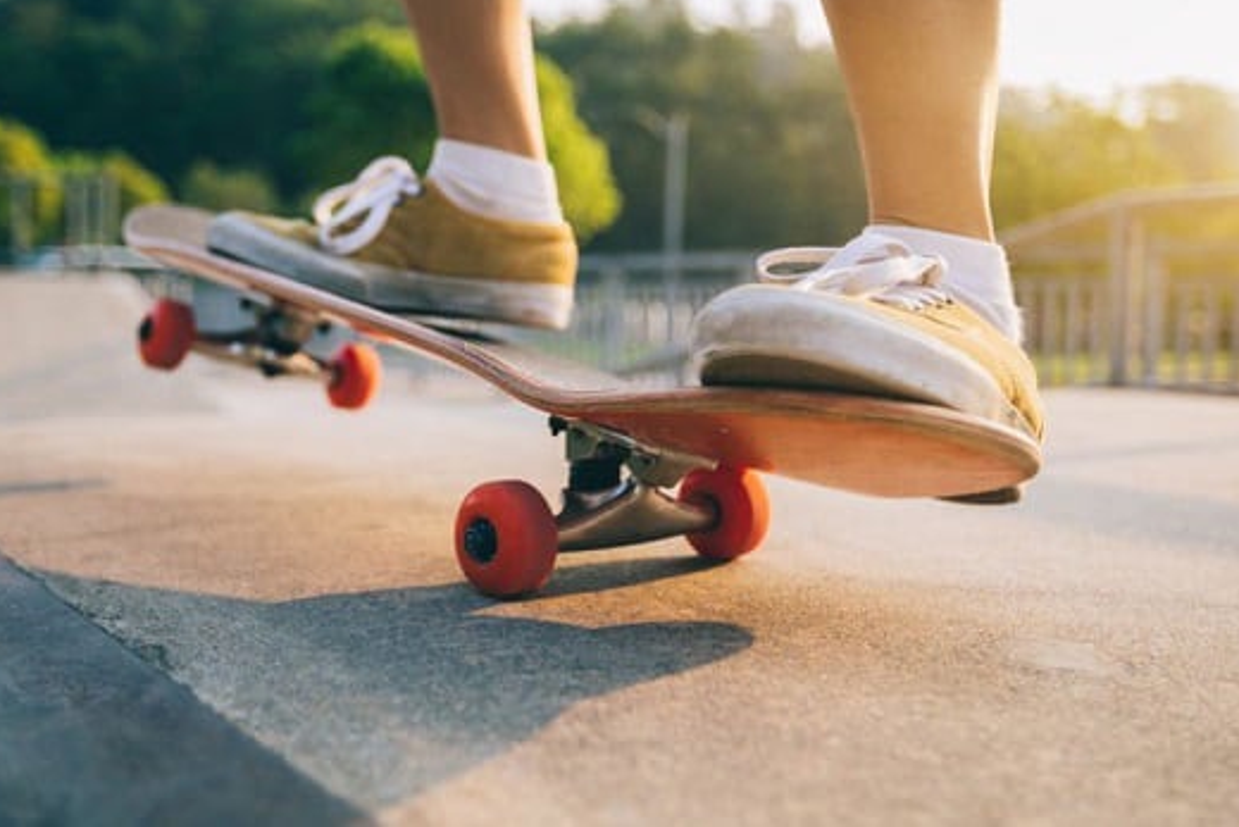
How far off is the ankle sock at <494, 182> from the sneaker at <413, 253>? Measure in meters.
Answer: ~0.080 m
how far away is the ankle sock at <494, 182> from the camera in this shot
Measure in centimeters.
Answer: ~116.7 cm
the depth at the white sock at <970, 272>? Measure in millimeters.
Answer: ~866 mm
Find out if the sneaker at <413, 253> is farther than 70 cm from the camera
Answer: yes
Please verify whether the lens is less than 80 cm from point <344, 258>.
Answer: no
